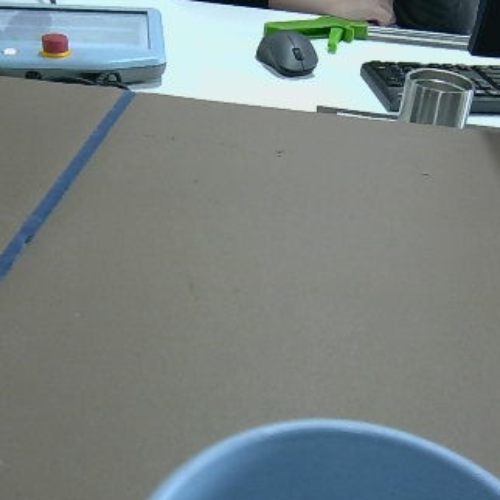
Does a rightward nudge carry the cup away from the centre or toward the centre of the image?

Away from the centre.

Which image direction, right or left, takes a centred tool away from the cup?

Left.

